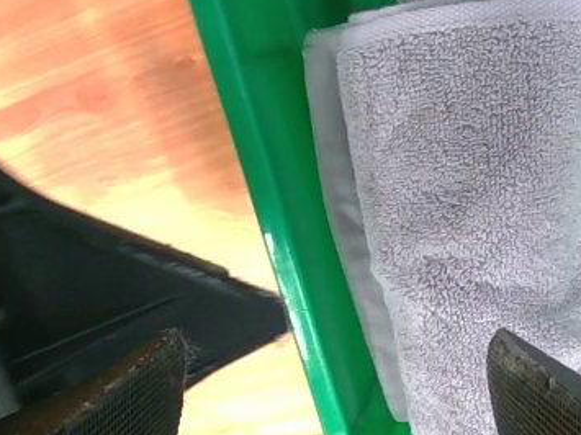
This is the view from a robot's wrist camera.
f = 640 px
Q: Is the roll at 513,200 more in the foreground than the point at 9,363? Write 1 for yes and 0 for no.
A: 0
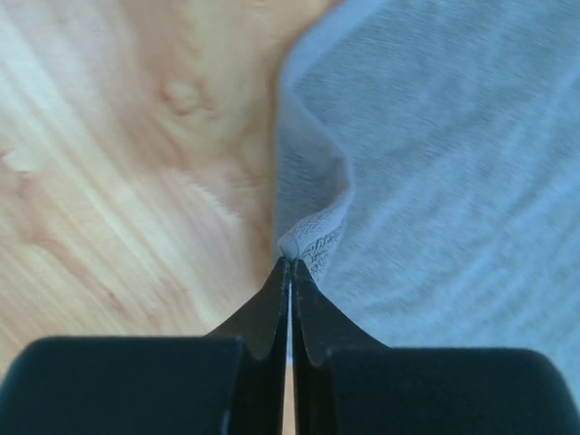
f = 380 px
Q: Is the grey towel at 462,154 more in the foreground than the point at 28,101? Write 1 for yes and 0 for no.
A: 0
